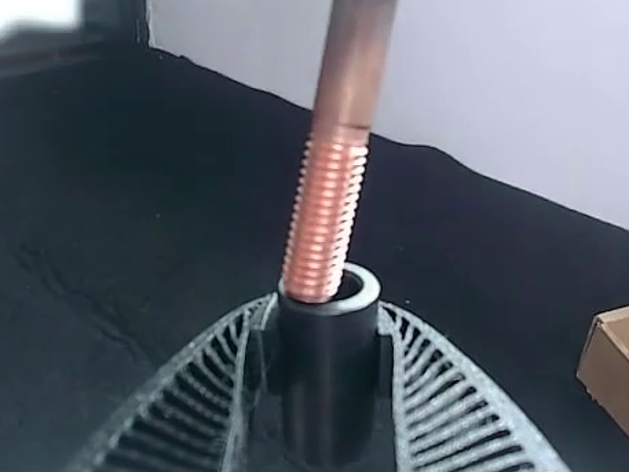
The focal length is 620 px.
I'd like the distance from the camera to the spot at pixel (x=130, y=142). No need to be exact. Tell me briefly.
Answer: Roughly 56 centimetres from the viewpoint.
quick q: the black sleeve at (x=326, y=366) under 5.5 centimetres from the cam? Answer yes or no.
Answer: No.
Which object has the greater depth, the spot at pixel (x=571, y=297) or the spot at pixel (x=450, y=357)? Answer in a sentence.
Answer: I'd go with the spot at pixel (x=571, y=297).
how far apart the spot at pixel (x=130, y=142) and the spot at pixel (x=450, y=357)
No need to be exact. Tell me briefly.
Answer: Around 50 centimetres.
